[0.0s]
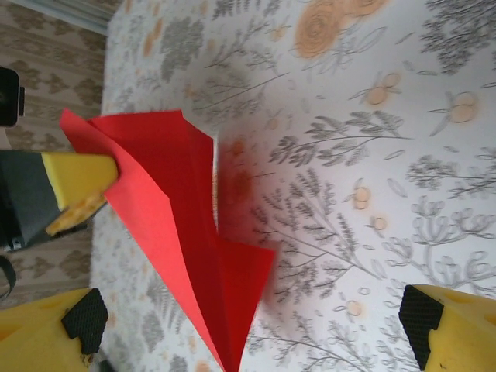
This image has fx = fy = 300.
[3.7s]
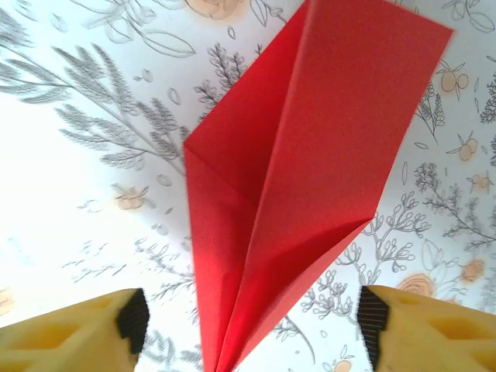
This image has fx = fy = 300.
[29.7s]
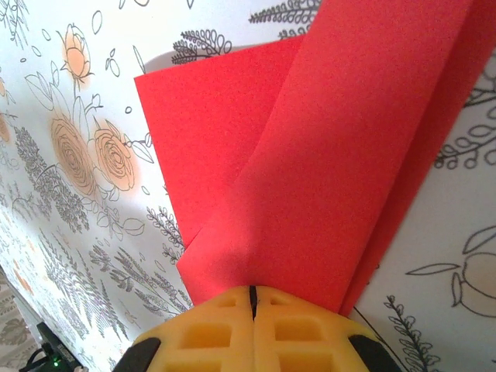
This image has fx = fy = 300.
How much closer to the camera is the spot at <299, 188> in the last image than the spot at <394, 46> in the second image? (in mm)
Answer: 75
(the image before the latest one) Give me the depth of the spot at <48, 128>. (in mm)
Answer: 118
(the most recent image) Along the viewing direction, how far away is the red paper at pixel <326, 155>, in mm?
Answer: 61
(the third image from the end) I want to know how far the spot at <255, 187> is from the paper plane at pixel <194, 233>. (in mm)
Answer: 87
